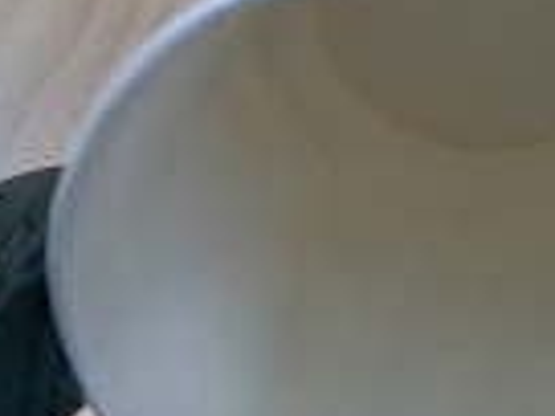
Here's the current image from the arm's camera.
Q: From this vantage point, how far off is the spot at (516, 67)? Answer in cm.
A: The spot at (516, 67) sits about 12.7 centimetres away.
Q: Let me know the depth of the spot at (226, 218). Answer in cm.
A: About 10.0 centimetres from the camera.
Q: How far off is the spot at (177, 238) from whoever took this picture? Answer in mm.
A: Depth: 92 millimetres.
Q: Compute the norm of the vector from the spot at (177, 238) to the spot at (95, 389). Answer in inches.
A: About 0.7 inches, straight-line.
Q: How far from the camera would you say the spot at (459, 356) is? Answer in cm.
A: The camera is 10.3 centimetres from the spot at (459, 356).
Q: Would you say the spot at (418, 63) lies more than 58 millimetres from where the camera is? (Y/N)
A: Y.
